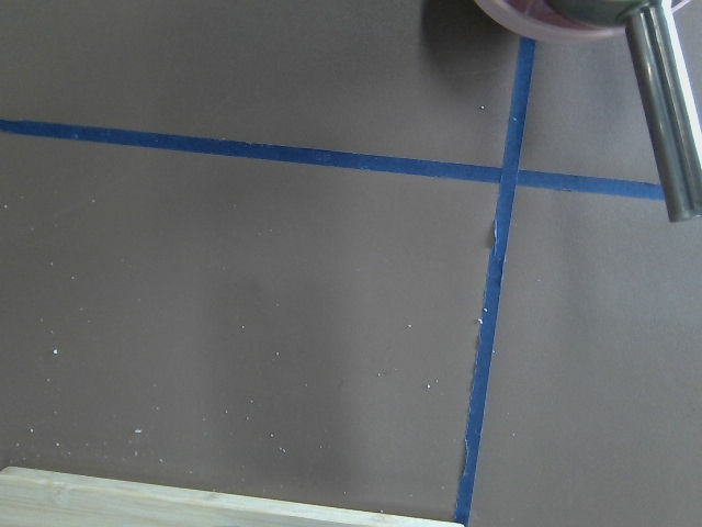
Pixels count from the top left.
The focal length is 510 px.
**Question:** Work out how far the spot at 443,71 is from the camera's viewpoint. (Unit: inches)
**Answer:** 12.8 in

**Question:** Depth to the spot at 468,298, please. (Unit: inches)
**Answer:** 13.3 in

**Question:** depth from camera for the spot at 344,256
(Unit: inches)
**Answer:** 13.4 in

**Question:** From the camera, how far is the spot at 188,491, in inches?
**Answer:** 14.0 in

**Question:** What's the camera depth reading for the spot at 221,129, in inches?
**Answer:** 13.3 in

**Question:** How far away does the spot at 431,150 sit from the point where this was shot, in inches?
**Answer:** 13.0 in

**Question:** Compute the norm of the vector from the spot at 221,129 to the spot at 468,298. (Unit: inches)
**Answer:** 7.8 in

